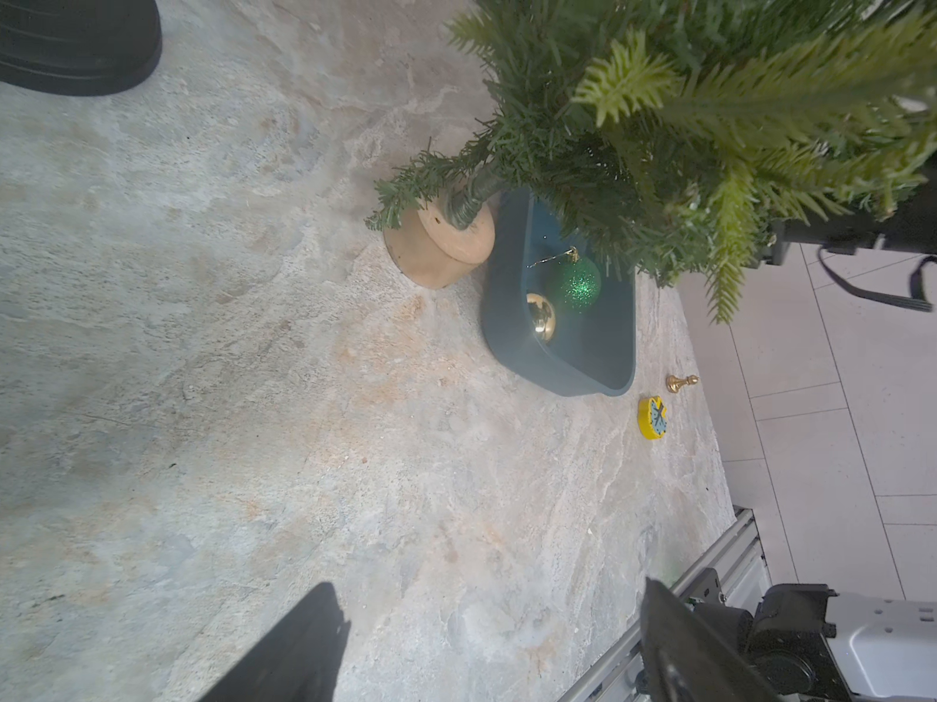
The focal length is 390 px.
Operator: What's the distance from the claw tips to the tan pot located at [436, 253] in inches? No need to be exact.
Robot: The distance from the fingertips to the tan pot located at [436, 253] is 9 inches.
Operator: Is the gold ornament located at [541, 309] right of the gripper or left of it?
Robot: With the gripper as reference, the gold ornament located at [541, 309] sits to the right.
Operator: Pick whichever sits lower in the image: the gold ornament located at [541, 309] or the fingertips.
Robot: In the image, the fingertips appear lower than the gold ornament located at [541, 309].
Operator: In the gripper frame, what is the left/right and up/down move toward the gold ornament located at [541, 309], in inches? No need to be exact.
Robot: The sideways and vertical offset from the gripper's axis to the gold ornament located at [541, 309] is 2 inches to the right and 1 inch down.
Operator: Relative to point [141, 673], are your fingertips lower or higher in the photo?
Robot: The fingertips are higher in the photo.
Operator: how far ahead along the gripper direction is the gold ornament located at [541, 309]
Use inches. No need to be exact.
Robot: The forward offset of the gold ornament located at [541, 309] from the gripper's fingertips along the gripper's axis is 10 inches.
